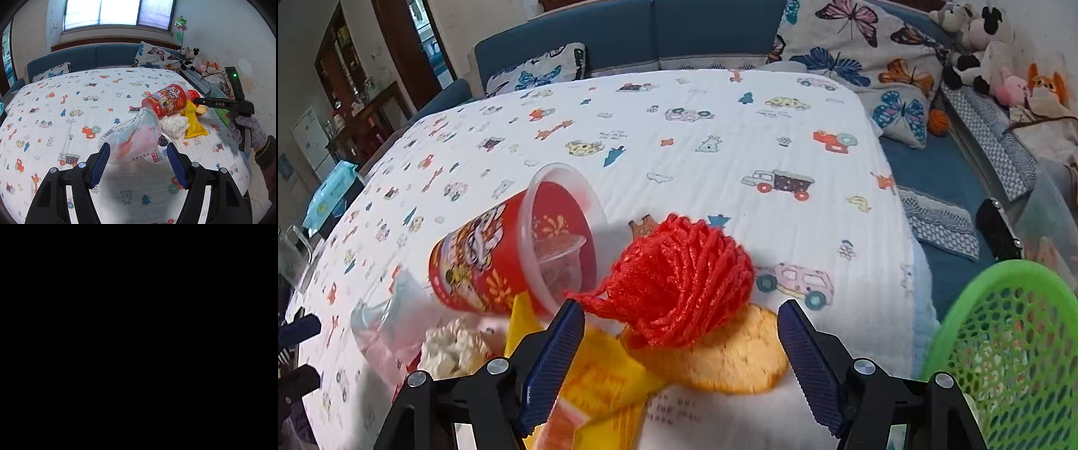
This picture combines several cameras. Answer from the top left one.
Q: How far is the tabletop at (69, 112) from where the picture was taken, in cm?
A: Somewhere near 25.8cm.
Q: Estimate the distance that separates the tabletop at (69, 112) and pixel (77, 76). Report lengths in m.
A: About 0.246m, straight-line.
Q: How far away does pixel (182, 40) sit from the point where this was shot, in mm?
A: 1258mm.
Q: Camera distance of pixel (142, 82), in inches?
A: It's roughly 16.2in from the lens.
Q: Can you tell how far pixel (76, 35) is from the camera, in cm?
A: Maybe 117.1cm.
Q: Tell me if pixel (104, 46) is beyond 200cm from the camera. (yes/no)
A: no
